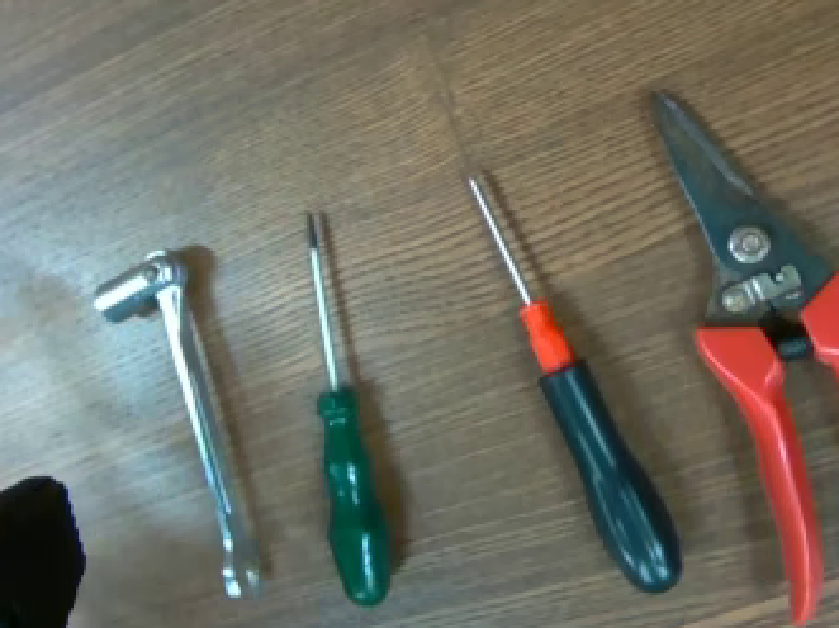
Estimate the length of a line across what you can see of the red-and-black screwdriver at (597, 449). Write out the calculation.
Actual size ~ 13.0 cm
Edge pixels: (487, 229), (667, 589)
Size in the image = sqrt((667 - 487)**2 + (589 - 229)**2) = 402 px
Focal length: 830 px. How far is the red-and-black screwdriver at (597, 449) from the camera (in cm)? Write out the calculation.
Distance = focal length * actual size / size in the image = 830 * 13.0 / 402 = 26.8 cm
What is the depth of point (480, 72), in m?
0.295
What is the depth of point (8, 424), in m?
0.331
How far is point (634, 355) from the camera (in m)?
0.278
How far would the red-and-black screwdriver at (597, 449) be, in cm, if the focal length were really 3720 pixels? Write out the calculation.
Distance = focal length * actual size / size in the image = 3720 * 13.0 / 402 = 120.3 cm
